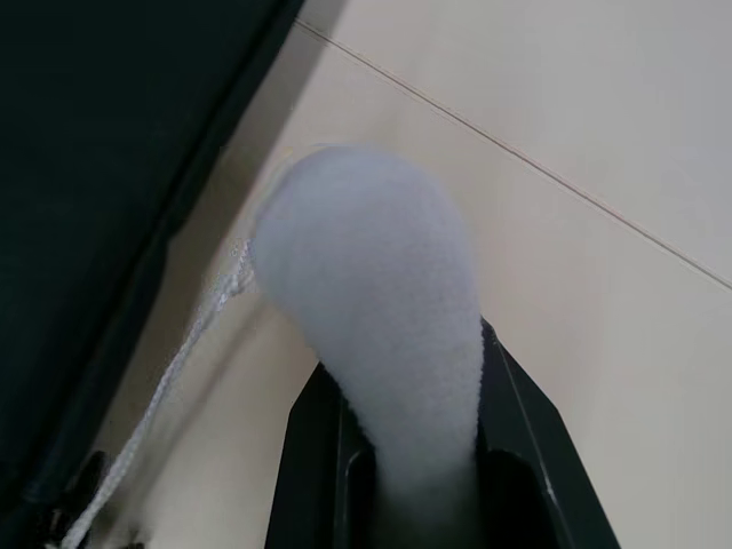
What's the camera depth reading for the surface at 553,197? Answer in a sentence.
By my estimate, the surface at 553,197 is 15.0 cm from the camera.
What's the camera depth reading for the surface at 396,199? Answer in a sentence.
By my estimate, the surface at 396,199 is 7.1 cm from the camera.
What's the camera depth reading for the surface at 296,175? Answer in a sentence.
By my estimate, the surface at 296,175 is 8.4 cm from the camera.
What's the camera depth reading for the surface at 459,317? Answer in a sentence.
By my estimate, the surface at 459,317 is 6.2 cm from the camera.
What's the camera depth reading for the surface at 287,196? Answer in a sentence.
By my estimate, the surface at 287,196 is 7.7 cm from the camera.
